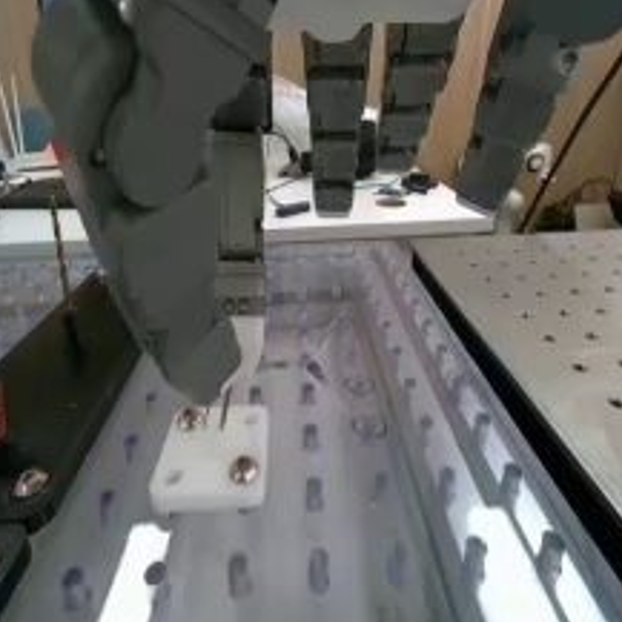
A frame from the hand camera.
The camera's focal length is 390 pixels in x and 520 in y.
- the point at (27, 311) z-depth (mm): 269
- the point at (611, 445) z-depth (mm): 155
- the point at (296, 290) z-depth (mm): 280
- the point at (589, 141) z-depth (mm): 2529
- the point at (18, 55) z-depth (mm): 2402
